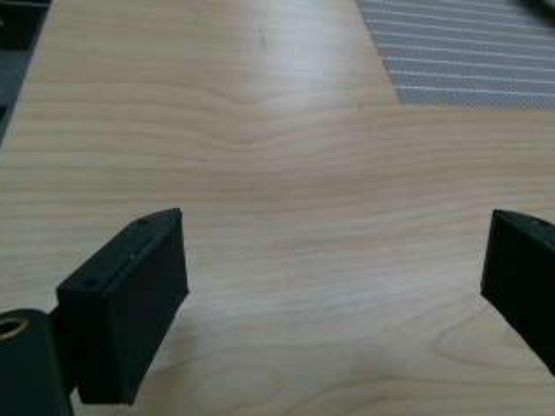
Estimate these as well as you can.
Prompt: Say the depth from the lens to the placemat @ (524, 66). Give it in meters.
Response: 0.230 m

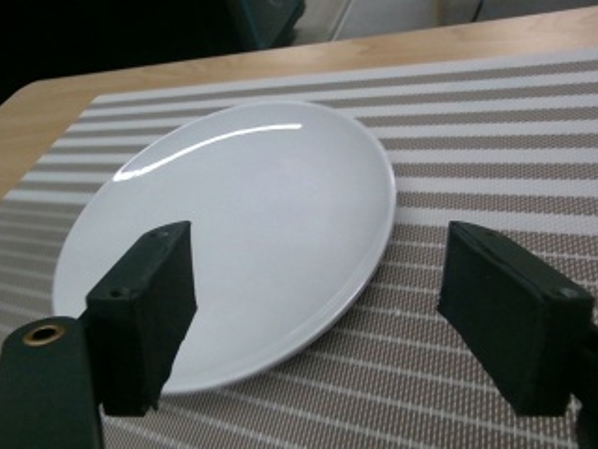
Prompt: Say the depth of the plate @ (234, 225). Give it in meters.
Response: 0.244 m

